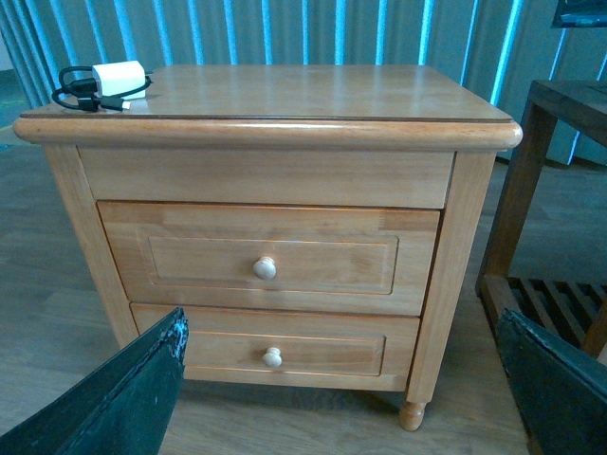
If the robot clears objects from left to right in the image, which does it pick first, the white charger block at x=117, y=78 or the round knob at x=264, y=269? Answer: the white charger block
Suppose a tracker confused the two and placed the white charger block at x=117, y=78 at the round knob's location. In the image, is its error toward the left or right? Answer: right
